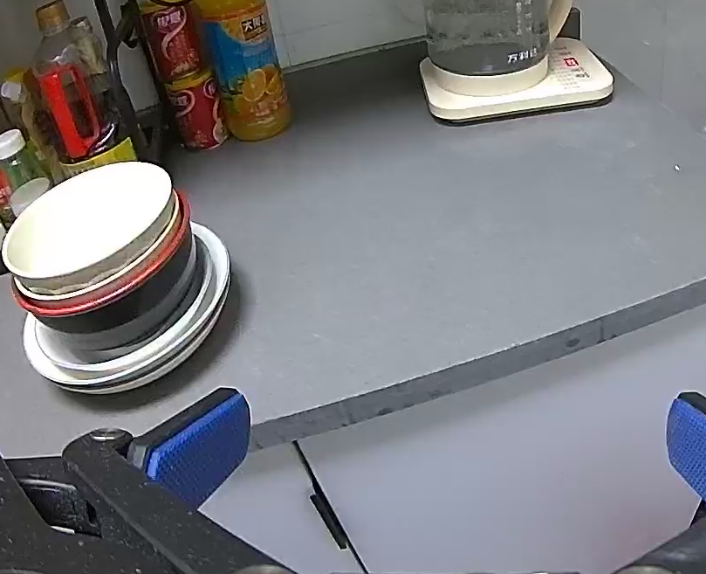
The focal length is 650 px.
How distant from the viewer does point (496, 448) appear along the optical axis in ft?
1.834

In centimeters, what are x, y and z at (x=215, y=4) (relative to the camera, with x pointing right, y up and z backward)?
(-16.1, 30.7, -66.1)

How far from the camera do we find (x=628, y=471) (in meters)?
0.662

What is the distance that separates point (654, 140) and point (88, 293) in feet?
1.857

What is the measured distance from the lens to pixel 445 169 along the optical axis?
2.139 feet

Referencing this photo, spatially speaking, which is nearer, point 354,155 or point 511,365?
point 511,365

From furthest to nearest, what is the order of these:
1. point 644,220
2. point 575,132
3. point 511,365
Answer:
point 575,132 > point 644,220 > point 511,365

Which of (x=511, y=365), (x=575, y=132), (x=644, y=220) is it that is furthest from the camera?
(x=575, y=132)

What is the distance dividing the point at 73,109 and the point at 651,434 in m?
0.687

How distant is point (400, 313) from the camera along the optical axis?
51.8 cm

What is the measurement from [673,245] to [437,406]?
0.245 meters

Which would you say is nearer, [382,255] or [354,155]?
[382,255]

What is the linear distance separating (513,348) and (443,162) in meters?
0.263

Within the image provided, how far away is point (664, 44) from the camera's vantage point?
0.884 metres

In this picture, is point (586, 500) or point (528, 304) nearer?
point (528, 304)

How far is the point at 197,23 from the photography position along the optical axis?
70.9 cm

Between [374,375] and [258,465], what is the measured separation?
0.129m

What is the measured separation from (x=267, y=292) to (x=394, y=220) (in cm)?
13.8

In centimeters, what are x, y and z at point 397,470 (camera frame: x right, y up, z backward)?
(3.6, -16.1, -55.0)

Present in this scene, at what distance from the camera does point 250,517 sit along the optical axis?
56.0cm

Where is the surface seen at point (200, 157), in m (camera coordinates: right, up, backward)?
(-0.192, 0.155, -0.774)

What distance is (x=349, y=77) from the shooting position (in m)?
0.823

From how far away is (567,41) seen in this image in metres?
0.783
